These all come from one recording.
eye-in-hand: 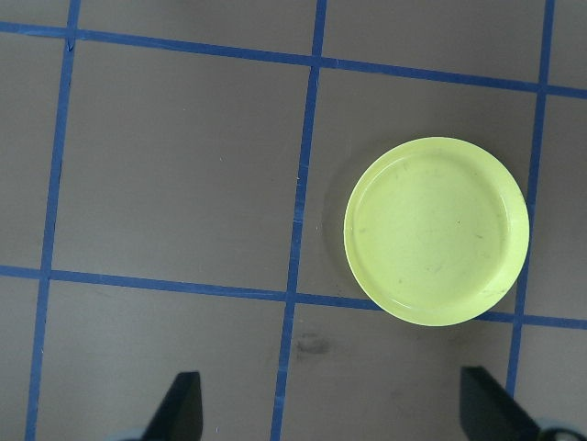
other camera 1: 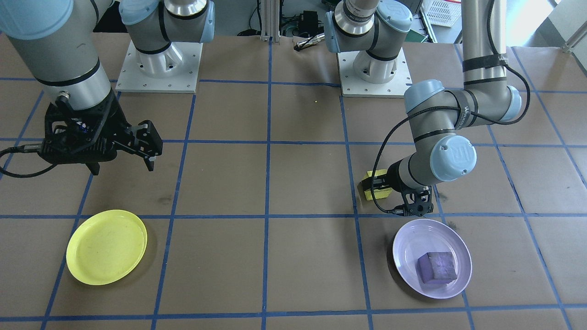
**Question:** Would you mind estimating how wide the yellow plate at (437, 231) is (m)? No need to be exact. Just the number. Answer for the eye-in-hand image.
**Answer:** 0.18

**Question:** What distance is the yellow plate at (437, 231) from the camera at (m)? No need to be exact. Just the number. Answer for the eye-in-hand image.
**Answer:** 0.43

